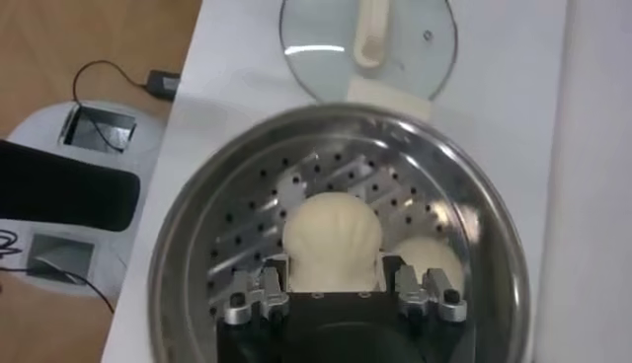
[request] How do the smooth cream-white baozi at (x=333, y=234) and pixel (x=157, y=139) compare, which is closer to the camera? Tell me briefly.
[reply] Going with the smooth cream-white baozi at (x=333, y=234).
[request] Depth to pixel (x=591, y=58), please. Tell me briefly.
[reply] Estimated at 19.8 in.
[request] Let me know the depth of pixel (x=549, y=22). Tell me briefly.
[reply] The depth is 21.5 in.
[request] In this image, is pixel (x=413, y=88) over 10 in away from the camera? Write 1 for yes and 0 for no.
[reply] 1
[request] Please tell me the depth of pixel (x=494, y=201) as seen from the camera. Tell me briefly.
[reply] Approximately 10.4 in.
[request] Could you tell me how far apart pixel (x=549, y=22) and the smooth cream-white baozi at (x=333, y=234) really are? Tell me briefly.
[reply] Just about 23.2 in.
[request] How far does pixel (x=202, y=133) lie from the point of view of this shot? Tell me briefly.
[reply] The camera is 18.9 in from pixel (x=202, y=133).
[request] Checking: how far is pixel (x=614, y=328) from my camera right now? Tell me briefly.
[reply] About 18.1 in from the camera.
